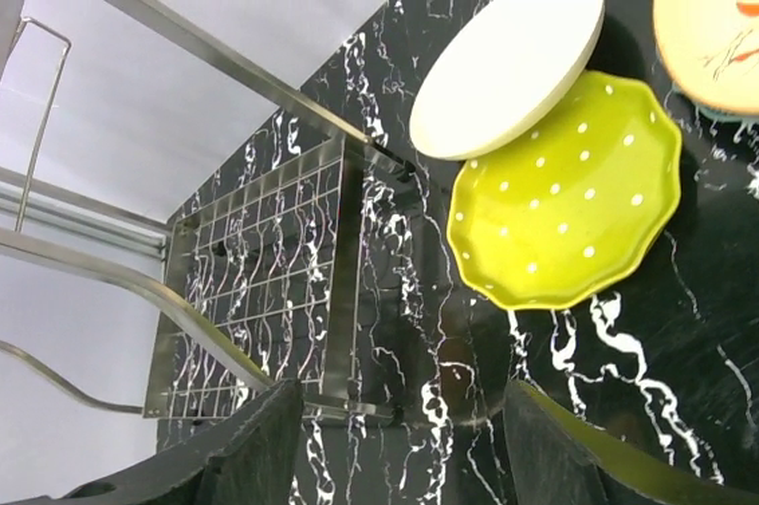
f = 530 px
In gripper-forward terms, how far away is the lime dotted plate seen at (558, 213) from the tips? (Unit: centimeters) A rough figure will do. 26 centimeters
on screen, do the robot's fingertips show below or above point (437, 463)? above
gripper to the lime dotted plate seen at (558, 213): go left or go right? right
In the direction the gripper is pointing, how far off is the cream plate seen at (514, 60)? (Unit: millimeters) 417 millimeters
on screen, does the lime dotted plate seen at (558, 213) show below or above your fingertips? above
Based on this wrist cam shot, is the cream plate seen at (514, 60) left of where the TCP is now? no
